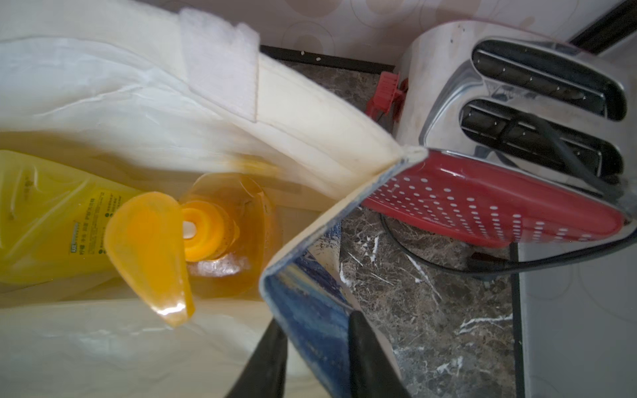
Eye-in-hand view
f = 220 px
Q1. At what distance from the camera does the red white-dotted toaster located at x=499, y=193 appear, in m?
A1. Approx. 0.197 m

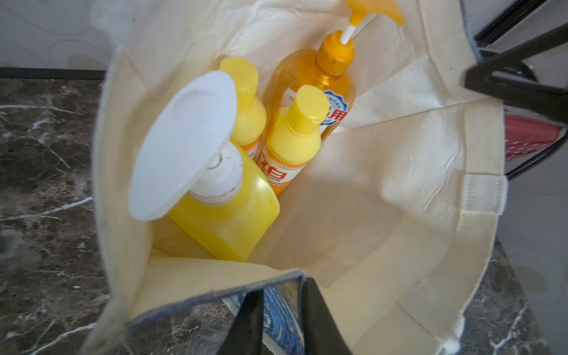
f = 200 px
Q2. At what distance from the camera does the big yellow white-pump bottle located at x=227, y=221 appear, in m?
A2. Approx. 0.133 m

